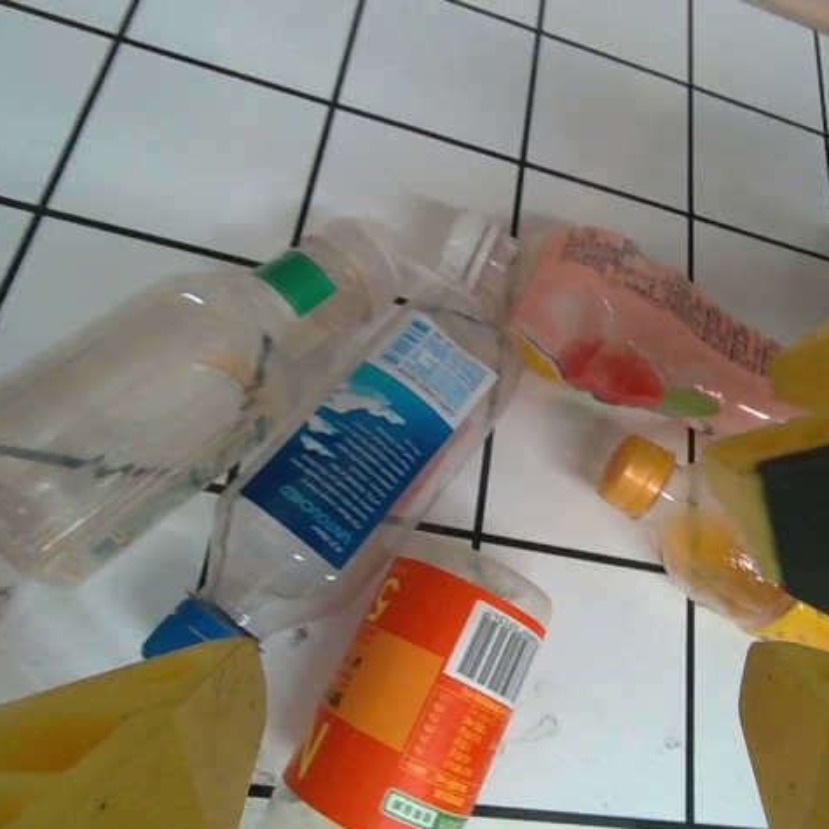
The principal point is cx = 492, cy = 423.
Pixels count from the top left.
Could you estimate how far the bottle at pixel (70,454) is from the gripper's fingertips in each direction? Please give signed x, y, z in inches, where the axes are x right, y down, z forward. (-4.9, -1.0, 4.2)
